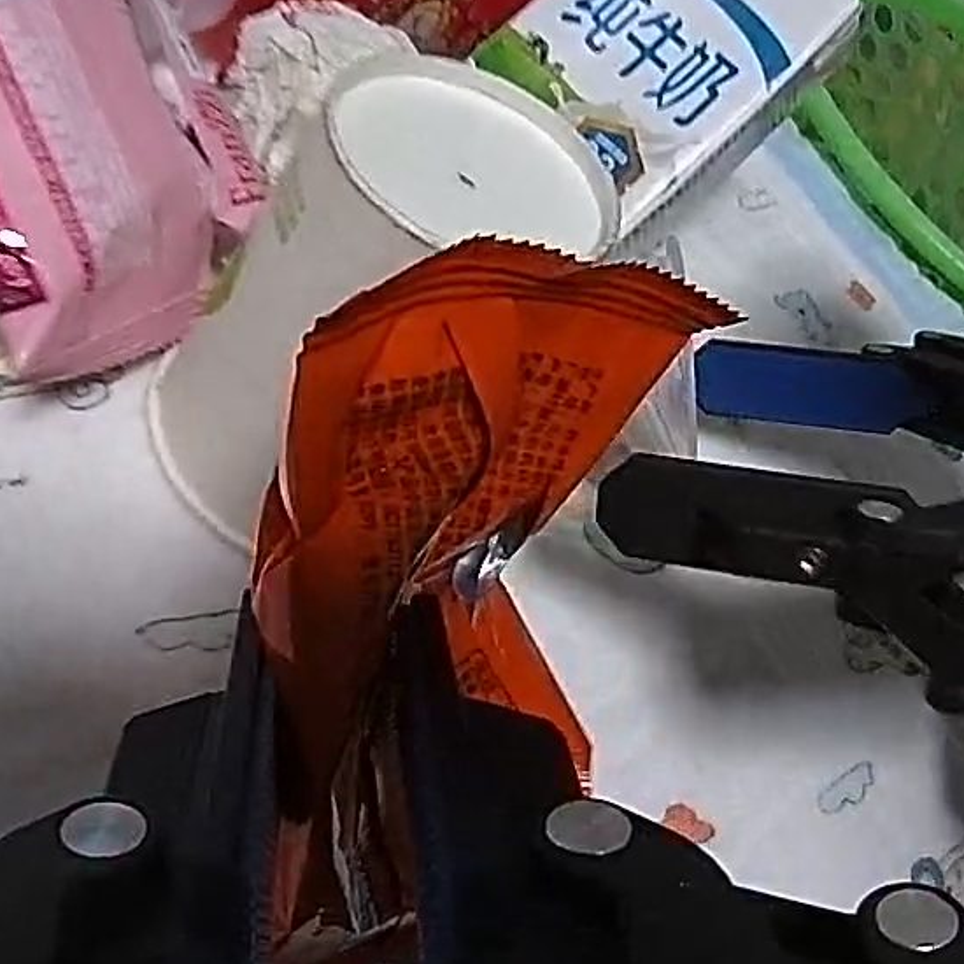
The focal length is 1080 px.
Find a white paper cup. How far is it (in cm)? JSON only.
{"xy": [421, 155], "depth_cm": 17.5}
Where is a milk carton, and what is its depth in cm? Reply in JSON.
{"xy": [684, 35], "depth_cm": 26.0}
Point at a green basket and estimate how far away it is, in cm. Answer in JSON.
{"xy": [957, 130], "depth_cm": 54.8}
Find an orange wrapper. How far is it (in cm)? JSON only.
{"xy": [412, 495], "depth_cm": 11.3}
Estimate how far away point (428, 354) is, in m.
0.115
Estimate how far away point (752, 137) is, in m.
0.274
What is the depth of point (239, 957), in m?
0.066
